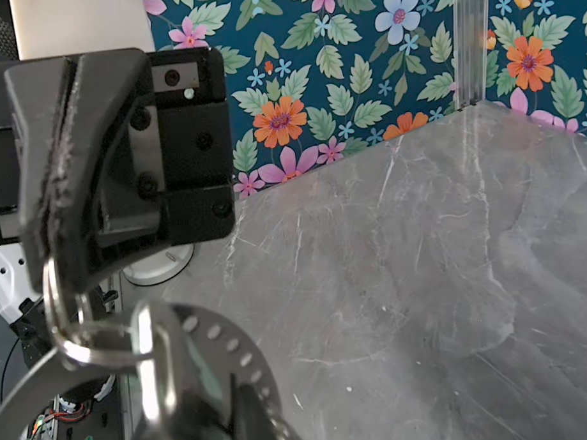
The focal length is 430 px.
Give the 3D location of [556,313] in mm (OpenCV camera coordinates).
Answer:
(250, 81, 510)

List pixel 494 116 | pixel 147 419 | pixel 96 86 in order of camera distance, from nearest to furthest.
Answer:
pixel 147 419, pixel 96 86, pixel 494 116

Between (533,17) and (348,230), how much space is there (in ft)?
1.465

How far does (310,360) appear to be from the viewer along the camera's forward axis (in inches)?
19.70

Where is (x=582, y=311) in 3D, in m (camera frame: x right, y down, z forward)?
(0.272, 0.078, 0.508)

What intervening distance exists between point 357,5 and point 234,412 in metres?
0.784

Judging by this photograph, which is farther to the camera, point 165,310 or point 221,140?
point 221,140

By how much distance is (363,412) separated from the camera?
0.452 m

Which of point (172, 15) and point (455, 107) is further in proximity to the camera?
point (455, 107)

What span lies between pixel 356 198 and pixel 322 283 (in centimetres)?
17.5

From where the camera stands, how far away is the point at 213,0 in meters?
0.650

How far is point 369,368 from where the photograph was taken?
1.593 feet

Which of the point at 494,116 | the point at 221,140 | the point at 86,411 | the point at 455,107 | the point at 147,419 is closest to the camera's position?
the point at 147,419

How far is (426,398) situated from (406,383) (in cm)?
2.1

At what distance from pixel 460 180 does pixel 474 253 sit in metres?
0.148

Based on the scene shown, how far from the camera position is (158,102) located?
15.5cm

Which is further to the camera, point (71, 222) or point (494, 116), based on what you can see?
point (494, 116)

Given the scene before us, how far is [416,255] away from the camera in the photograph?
59.4 centimetres

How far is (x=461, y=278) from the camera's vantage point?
22.03 inches

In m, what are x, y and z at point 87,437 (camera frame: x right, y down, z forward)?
(-0.216, 0.212, 0.444)

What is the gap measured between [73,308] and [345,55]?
0.785 meters

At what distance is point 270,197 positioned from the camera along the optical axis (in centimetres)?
74.4

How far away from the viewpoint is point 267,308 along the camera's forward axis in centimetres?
56.1
